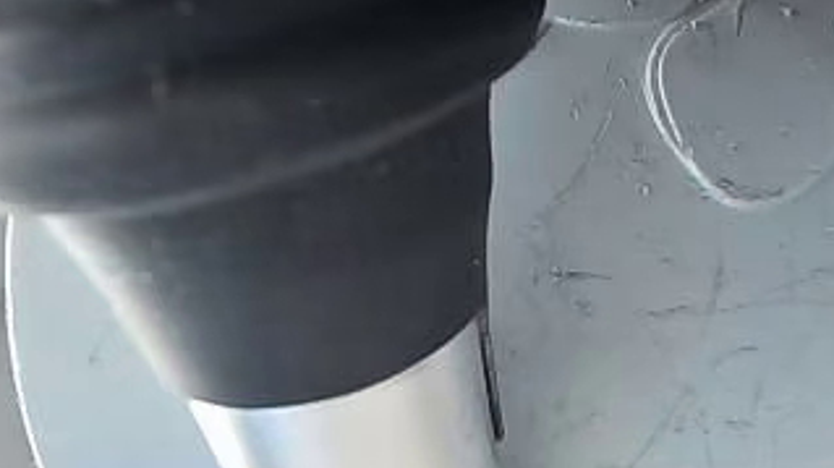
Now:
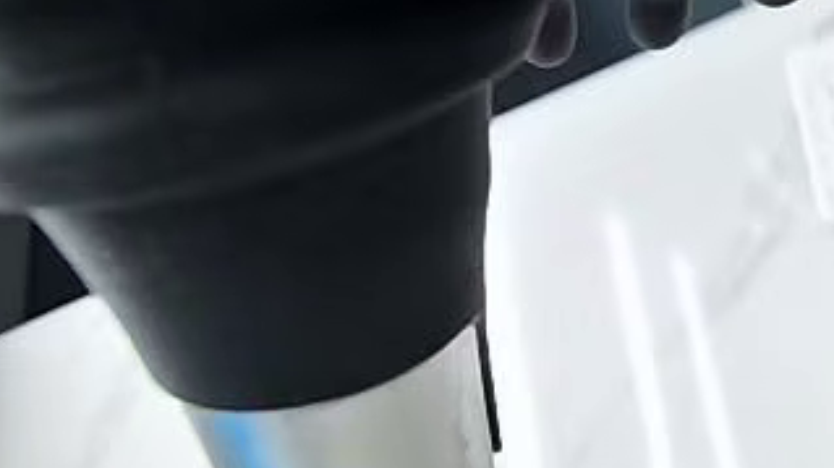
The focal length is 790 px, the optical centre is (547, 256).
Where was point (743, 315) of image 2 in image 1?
out of view
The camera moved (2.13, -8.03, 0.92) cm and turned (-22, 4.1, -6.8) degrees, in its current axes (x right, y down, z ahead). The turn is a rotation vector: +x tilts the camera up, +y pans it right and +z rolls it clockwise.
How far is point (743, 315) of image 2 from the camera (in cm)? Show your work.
In image 1: out of view, so can't triangulate
Depth by eye ≈ 84.6 cm
